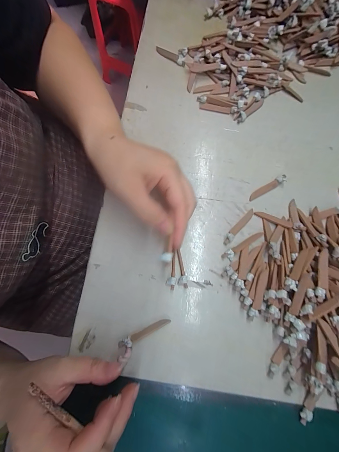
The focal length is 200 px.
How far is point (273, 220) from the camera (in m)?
0.253
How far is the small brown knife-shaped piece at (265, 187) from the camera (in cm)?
26.7
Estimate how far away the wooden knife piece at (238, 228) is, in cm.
25.4
